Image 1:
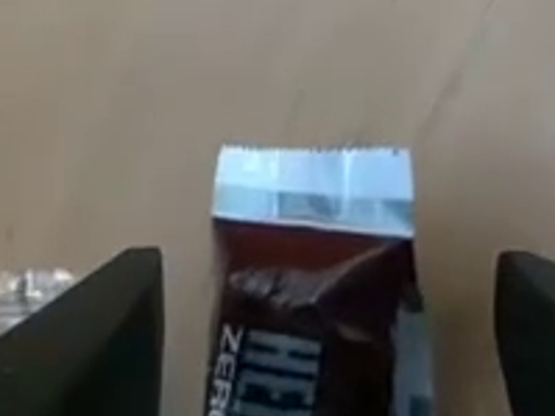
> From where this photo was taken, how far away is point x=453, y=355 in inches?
4.7
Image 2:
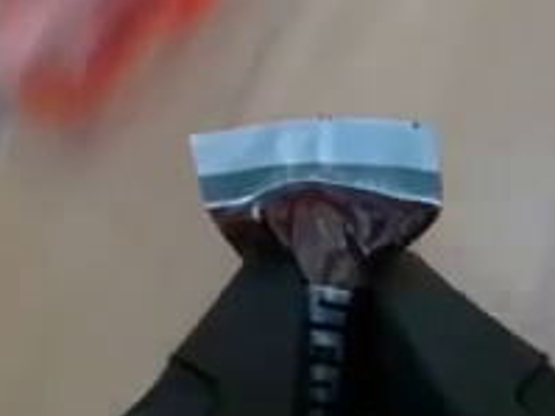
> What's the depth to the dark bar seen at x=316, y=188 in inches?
3.9
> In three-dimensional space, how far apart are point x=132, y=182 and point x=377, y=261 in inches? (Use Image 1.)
1.5
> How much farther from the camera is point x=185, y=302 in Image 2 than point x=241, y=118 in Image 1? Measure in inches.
1.2
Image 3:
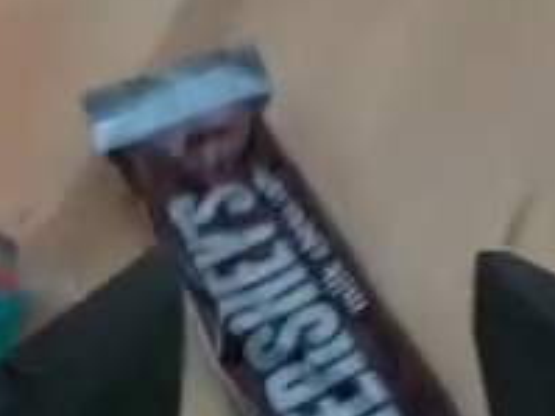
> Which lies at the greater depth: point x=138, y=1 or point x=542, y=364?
point x=138, y=1
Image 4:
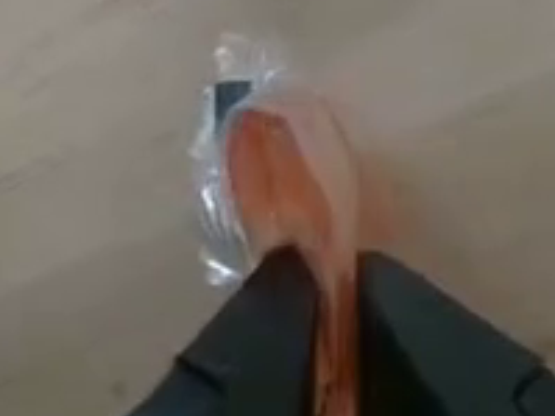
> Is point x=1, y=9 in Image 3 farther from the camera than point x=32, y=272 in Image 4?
yes
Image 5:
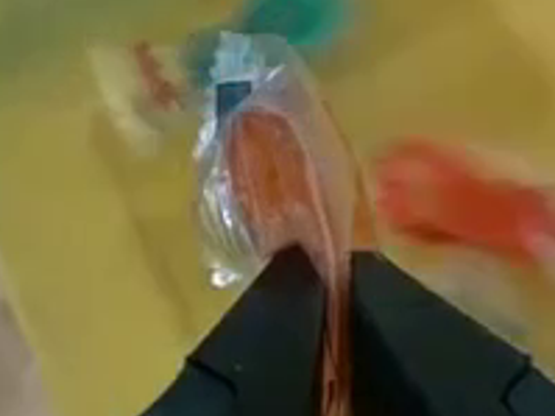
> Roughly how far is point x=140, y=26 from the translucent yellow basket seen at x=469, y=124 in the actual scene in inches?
3.4
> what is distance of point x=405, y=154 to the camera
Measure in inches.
8.6
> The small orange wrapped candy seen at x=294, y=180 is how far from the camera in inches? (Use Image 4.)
4.7
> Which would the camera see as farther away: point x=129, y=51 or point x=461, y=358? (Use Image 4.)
point x=129, y=51
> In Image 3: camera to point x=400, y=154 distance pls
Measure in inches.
6.2
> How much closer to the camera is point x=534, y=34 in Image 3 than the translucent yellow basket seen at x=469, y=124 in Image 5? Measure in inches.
2.0
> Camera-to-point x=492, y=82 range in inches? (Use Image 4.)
4.6
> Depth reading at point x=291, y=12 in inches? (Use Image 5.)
8.9
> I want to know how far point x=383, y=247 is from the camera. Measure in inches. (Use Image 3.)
5.9
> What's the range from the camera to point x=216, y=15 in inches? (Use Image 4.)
5.0
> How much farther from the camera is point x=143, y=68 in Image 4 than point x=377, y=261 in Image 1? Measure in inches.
1.0
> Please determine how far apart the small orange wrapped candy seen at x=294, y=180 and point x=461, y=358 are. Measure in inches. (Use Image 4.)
1.8
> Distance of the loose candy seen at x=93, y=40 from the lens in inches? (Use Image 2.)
5.9
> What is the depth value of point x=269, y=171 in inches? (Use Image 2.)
3.9
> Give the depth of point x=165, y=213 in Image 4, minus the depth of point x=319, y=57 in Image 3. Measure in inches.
-1.6
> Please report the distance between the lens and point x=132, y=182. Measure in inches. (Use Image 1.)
4.8
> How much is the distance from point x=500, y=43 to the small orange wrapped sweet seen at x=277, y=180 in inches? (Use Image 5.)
4.8
